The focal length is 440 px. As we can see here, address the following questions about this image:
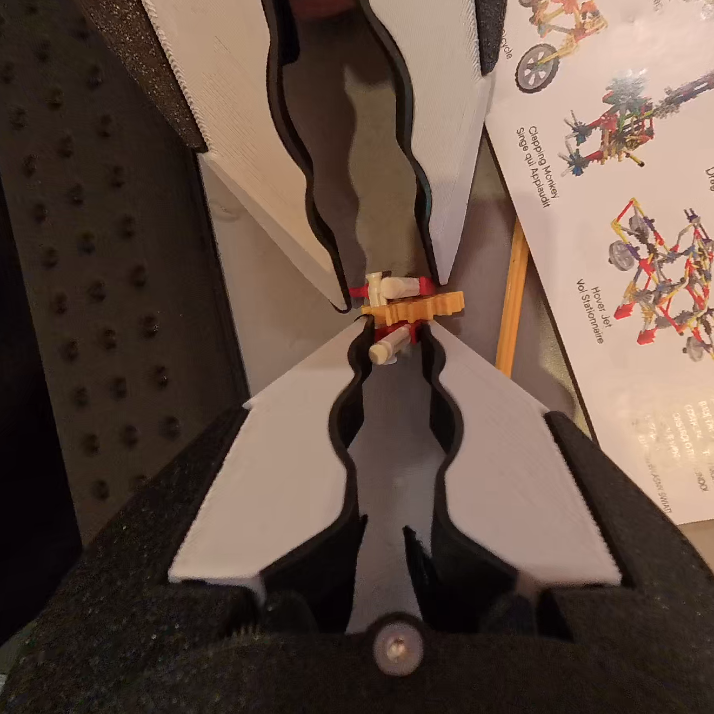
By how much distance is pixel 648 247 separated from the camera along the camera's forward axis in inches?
4.88

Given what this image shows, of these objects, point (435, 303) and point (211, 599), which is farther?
point (435, 303)

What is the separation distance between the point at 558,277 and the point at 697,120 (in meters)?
0.057

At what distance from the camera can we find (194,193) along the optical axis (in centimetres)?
20.2

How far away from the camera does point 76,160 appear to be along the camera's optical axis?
0.681 feet

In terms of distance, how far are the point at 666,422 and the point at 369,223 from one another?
0.127 meters

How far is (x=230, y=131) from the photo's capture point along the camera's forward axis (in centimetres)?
11.5

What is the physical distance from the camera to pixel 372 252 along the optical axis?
6.93 inches

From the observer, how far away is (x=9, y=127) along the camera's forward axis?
22.2cm

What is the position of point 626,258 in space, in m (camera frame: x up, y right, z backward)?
(0.031, 0.084, -0.127)

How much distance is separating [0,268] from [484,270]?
252 millimetres

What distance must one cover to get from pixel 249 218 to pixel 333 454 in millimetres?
145

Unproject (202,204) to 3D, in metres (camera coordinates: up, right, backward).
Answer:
(0.067, -0.066, -0.202)

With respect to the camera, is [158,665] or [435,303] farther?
[435,303]

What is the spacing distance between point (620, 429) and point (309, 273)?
0.366 ft

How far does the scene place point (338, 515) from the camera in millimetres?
71

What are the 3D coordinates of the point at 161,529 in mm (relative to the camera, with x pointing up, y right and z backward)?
(-27, -30, -72)

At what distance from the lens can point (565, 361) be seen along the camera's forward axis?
0.488 ft

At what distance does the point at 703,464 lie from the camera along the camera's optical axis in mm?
119

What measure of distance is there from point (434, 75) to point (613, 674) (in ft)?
0.403
